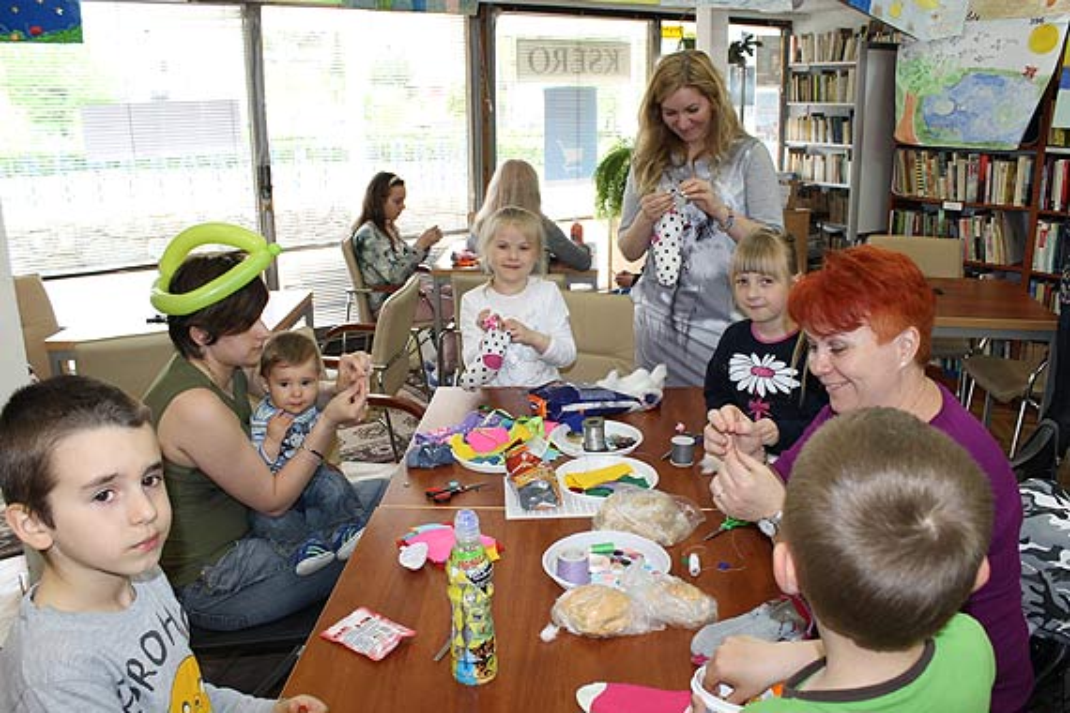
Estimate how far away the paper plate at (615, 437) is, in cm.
244.1
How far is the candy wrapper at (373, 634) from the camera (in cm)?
155.4
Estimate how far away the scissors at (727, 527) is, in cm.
194.7
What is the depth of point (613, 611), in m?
1.560
